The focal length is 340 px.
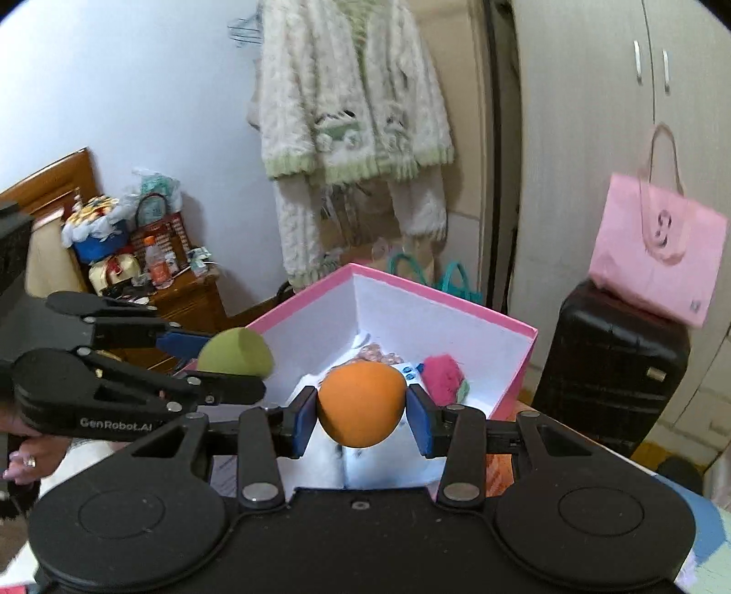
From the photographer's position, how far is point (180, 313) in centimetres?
97.2

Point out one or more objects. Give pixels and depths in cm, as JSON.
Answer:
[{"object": "orange sponge", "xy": [360, 404], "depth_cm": 13.5}, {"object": "black suitcase", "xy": [607, 365], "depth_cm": 61.0}, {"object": "green sponge", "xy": [235, 352], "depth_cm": 19.4}, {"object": "cluttered wooden nightstand", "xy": [136, 255], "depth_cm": 99.0}, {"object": "knitted white-and-green cardigan", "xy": [352, 114], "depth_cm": 74.6}, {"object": "pink box", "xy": [438, 301], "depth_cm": 30.1}]

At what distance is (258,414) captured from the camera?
9.8 centimetres

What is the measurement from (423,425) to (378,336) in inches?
10.82

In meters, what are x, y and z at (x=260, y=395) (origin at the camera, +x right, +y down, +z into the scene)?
(-0.058, 0.045, 0.189)

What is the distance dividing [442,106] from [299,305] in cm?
84.4

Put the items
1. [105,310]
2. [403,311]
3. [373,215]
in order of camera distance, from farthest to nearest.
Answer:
[373,215] → [403,311] → [105,310]

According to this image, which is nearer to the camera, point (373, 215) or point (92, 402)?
point (92, 402)

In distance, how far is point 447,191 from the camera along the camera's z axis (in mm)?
1095

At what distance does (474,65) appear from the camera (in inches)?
30.11

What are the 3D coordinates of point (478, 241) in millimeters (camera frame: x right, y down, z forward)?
(409, -261, 1107)

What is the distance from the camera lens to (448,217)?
3.756 feet

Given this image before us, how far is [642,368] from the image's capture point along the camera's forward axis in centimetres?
54.1

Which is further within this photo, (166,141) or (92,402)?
(166,141)

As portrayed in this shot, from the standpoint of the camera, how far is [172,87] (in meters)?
0.915

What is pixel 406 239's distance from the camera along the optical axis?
1100mm

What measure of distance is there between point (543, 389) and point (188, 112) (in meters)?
1.504

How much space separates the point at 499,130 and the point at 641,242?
391 millimetres
